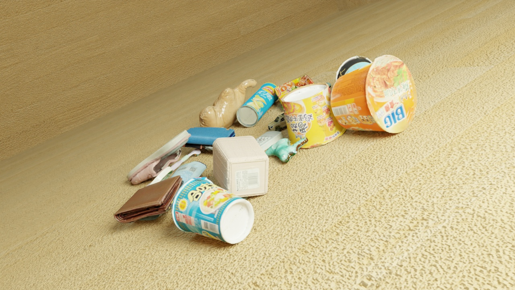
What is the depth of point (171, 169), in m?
0.96
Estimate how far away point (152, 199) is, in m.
0.73
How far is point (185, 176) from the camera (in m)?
0.79
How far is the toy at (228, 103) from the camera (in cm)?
114.0
